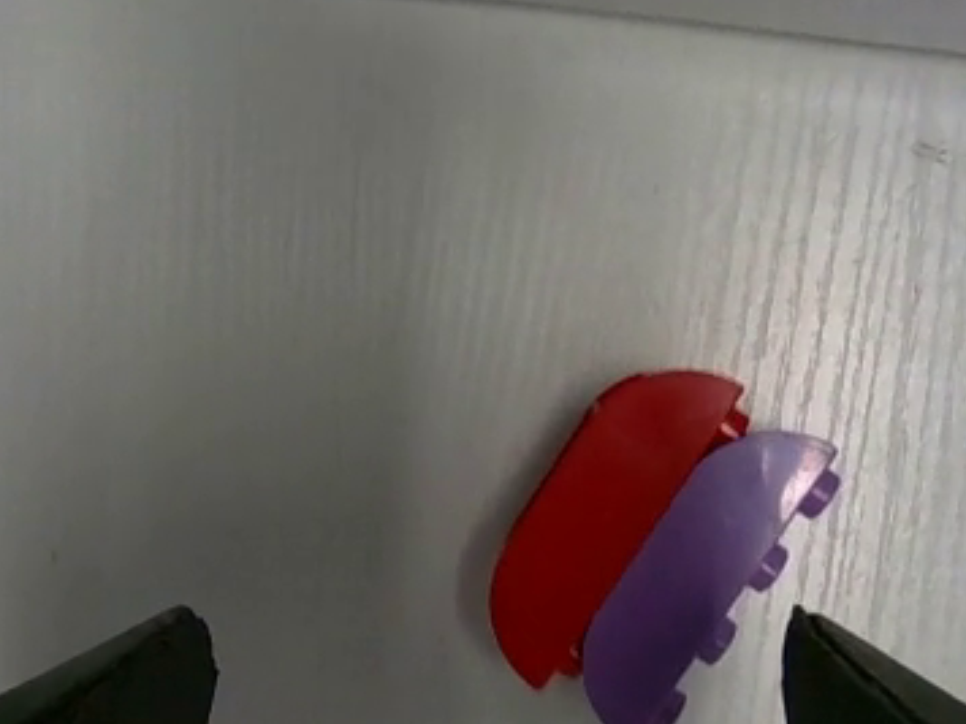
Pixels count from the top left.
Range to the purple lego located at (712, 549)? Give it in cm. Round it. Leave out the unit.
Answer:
18
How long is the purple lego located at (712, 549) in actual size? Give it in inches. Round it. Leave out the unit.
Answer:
2
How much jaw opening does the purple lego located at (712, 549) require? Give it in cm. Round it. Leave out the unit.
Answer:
2
